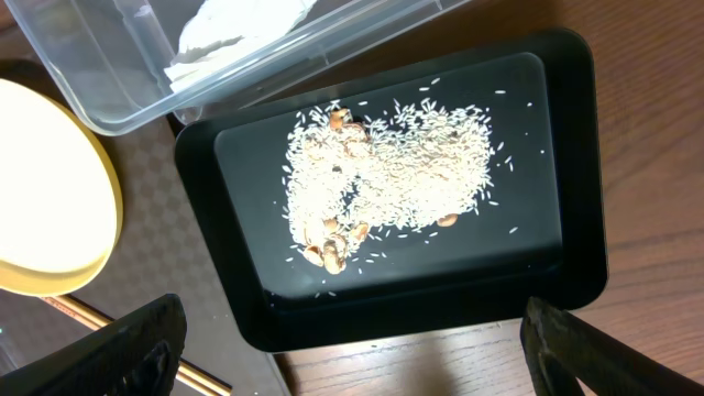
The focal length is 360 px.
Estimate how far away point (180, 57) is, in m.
0.243
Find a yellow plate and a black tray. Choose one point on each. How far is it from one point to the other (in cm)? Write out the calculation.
Yellow plate: at (59, 186), depth ~ 30.5 cm
Black tray: at (458, 281), depth ~ 29.3 cm
Difference in the image plane ~ 34.8 cm
Depth difference = 30.5 - 29.3 = 1.2 cm
Straight-line distance = sqrt(difference in the image plane**2 + depth difference**2) = sqrt(34.8**2 + 1.2**2) = 34.8 cm
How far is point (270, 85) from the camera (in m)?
0.263
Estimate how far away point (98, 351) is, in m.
0.066
